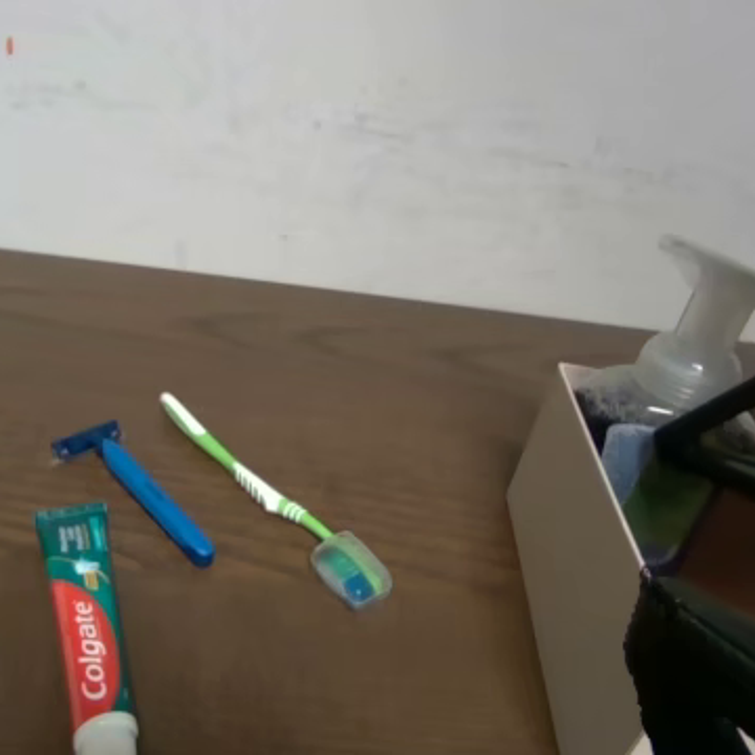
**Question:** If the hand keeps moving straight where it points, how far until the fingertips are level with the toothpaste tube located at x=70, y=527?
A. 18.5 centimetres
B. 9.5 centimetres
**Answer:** A

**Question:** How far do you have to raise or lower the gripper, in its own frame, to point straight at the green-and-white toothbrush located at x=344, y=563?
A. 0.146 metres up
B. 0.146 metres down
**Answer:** B

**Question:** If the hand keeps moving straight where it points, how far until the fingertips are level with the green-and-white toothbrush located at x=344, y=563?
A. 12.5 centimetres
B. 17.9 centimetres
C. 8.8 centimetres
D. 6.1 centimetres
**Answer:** B

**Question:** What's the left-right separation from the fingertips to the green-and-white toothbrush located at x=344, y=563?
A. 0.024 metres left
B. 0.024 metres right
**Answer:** B

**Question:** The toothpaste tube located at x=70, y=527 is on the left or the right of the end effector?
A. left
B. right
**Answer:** A

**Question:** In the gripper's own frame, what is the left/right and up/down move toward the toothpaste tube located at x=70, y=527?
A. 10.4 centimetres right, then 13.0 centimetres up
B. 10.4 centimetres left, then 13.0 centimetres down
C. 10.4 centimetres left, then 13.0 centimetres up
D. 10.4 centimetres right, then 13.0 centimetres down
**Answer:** B

